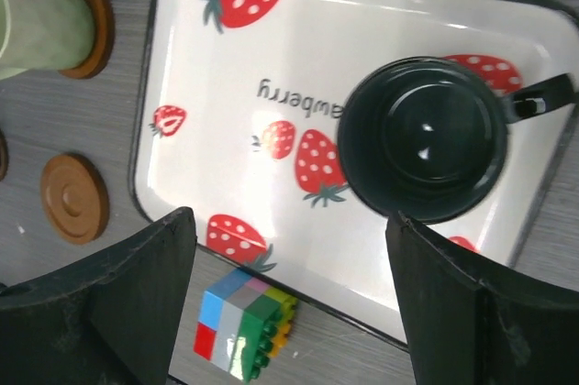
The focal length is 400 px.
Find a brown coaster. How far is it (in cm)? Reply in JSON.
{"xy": [74, 194], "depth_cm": 46.8}
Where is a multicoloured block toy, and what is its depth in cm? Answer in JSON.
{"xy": [247, 309], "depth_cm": 31.8}
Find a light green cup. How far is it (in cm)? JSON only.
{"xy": [23, 20], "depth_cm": 34.1}
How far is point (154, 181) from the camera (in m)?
0.413
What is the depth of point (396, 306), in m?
0.324
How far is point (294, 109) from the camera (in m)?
0.335
